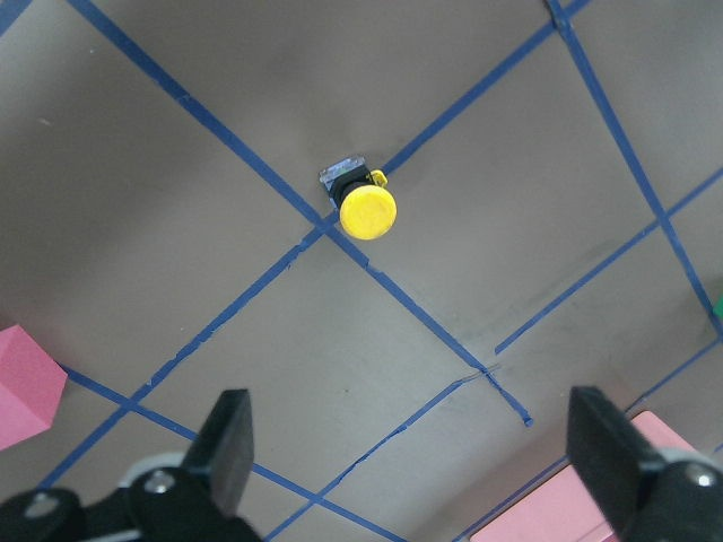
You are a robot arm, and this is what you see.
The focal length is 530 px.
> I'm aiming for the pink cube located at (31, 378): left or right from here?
left
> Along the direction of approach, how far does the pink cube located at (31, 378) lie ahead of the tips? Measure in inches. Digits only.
8.1
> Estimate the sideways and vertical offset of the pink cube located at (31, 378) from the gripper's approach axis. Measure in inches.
left: 10.4, down: 3.4
